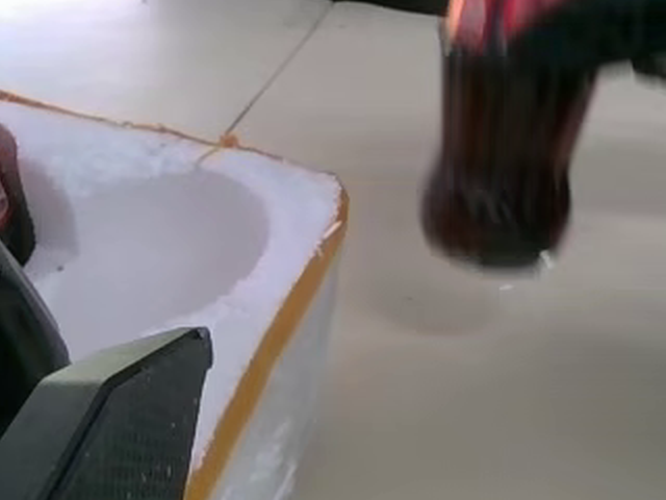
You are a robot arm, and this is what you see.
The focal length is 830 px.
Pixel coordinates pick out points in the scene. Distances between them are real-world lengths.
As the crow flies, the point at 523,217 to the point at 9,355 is 185 mm.
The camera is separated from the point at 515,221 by 286 mm.
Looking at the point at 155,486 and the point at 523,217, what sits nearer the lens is the point at 155,486.
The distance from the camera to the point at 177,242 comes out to 244 mm.
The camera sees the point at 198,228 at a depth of 245 mm.
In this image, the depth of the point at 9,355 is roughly 152 mm.
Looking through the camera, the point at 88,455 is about 71 mm away.
